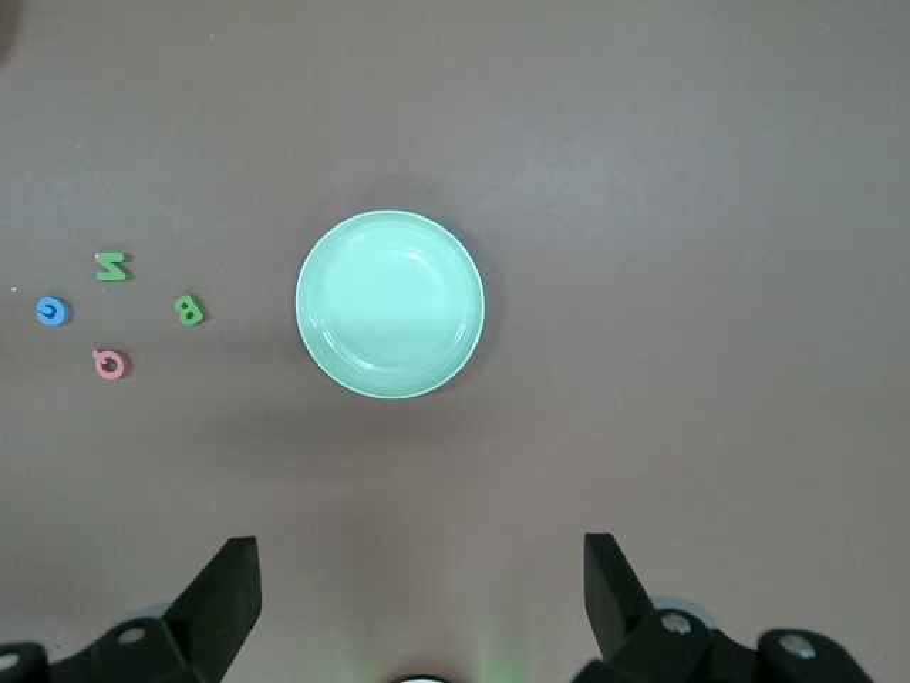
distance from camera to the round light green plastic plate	593 millimetres
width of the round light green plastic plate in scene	197 millimetres
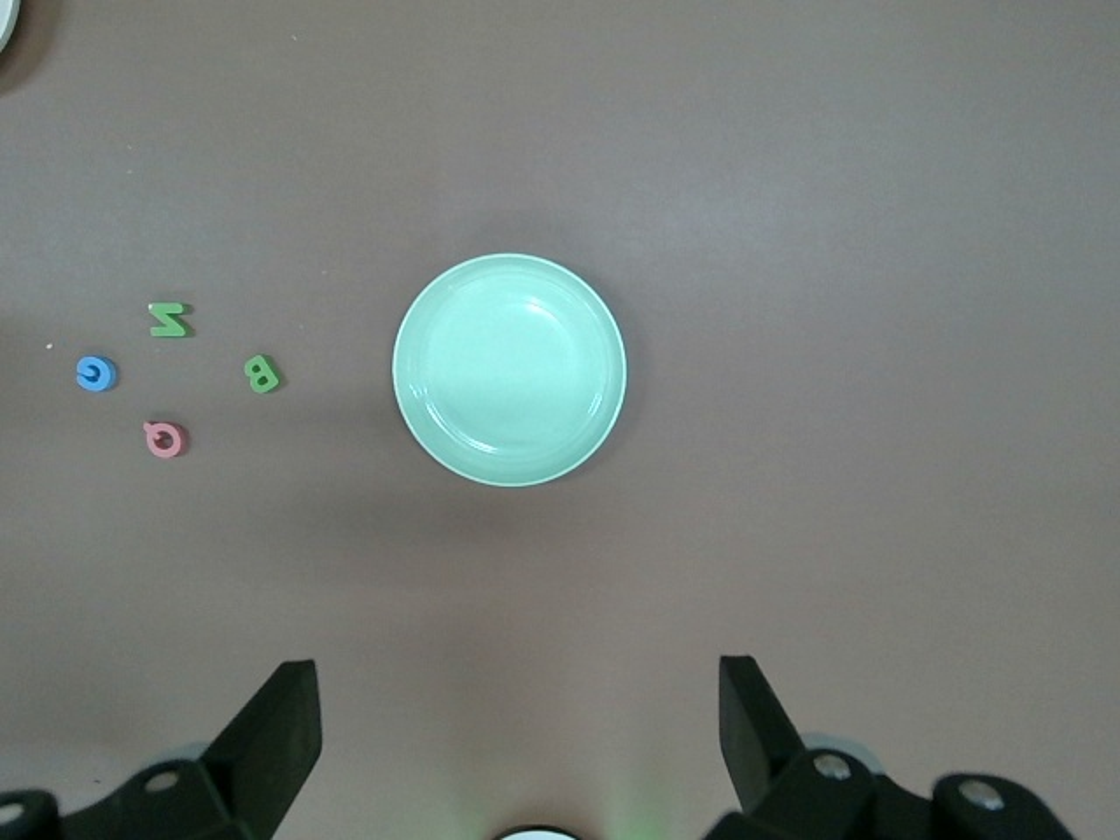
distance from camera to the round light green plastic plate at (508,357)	593 millimetres
